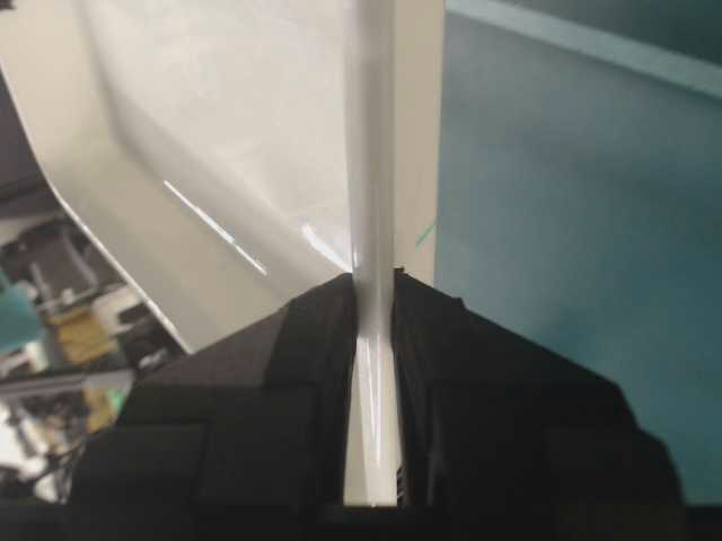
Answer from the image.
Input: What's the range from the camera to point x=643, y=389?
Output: 0.381 meters
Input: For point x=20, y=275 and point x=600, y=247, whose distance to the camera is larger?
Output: Point x=20, y=275
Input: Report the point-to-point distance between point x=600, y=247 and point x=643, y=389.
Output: 0.082 meters
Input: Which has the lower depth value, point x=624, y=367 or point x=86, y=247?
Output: Point x=624, y=367
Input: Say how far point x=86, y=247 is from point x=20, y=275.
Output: 2.124 meters
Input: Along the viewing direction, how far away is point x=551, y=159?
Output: 0.365 meters
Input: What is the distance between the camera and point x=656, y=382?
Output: 0.371 meters
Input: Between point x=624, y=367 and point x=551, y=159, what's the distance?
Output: 0.120 meters
